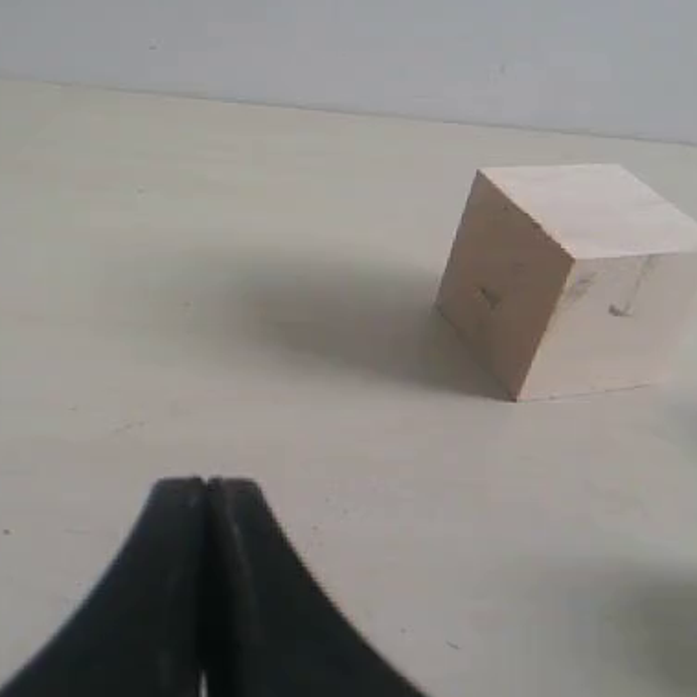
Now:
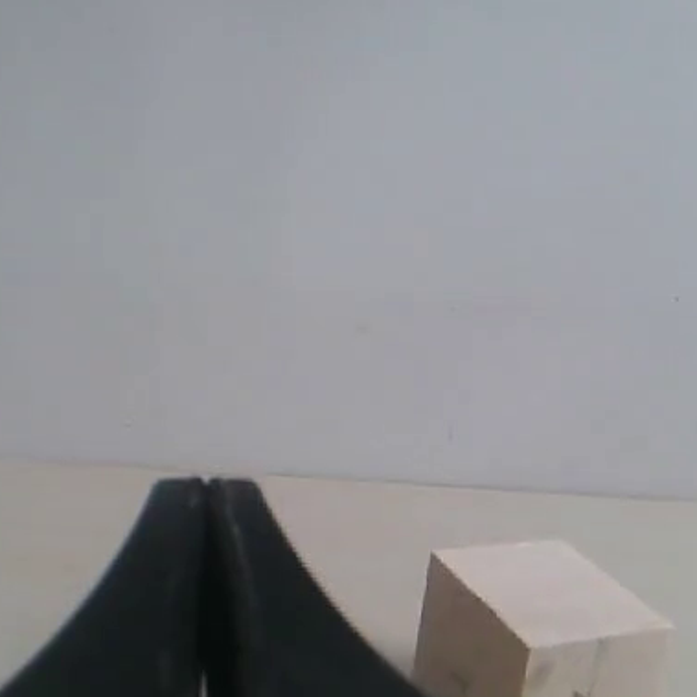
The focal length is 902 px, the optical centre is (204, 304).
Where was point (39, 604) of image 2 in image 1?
[61, 216]
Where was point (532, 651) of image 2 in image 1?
[576, 262]
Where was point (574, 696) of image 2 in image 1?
[610, 309]
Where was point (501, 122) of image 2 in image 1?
out of view
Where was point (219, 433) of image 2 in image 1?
[251, 59]
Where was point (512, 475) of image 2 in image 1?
[561, 115]
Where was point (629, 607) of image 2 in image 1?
[684, 227]
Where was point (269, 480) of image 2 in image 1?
[301, 113]
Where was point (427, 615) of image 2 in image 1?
[463, 234]
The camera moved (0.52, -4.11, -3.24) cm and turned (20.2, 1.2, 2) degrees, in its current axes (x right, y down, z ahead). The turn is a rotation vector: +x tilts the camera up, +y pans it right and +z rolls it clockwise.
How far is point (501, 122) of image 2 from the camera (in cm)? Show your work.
Match in image 1: out of view, so can't triangulate
Estimated depth ≈ 63.5 cm
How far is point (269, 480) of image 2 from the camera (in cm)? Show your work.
Match in image 1: (301, 113)
Lens distortion: small
With the camera's turn undone = (301, 113) rotated by (-20.2, -1.2, -2) degrees = (280, 432)
Disparity in y = 432 - 480 = -48 px
Pixels from centre = 432 - 304 = 128 px
Depth = (focal length * move down - pixels from centre * move ahead) / disparity = (902 * (-4.11) - 128 * (-3.24)) / (-48) = (-3707.22 - (-414.72)) / (-48) = -3292.5 / (-48) = 68.6 cm
